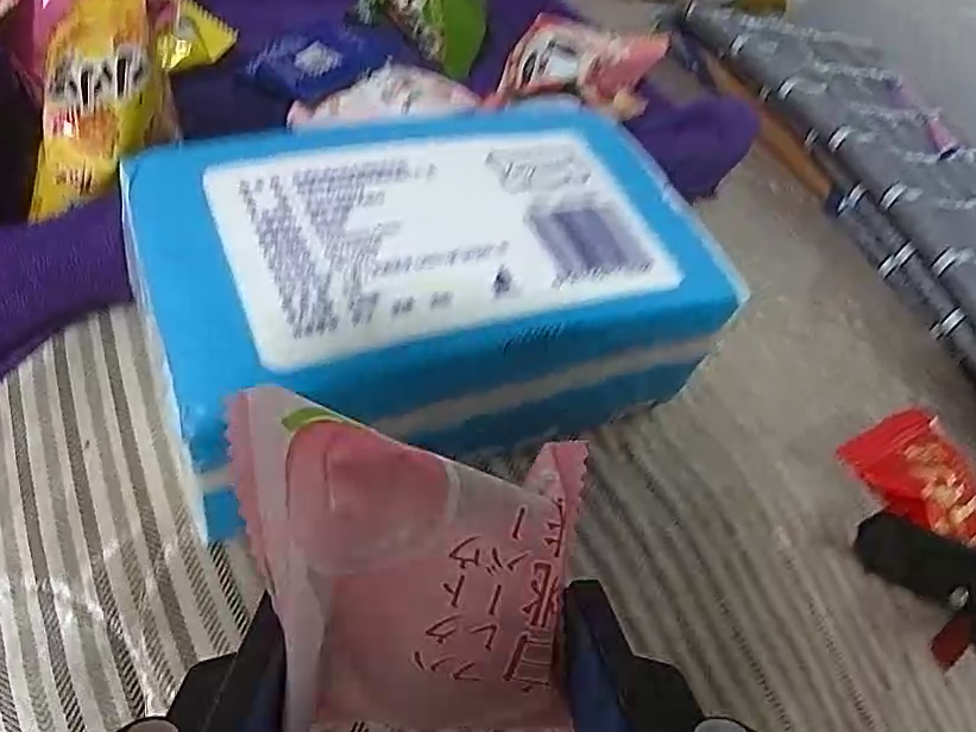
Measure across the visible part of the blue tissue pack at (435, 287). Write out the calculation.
Actual span ≈ 9.8 cm
Endpoints: (384, 117), (485, 452)
Span in the image = √((485 - 384)² + (452 - 117)²) = 350 px
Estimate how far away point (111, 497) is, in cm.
18.1
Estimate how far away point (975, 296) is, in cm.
27.7
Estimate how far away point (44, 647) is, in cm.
15.4
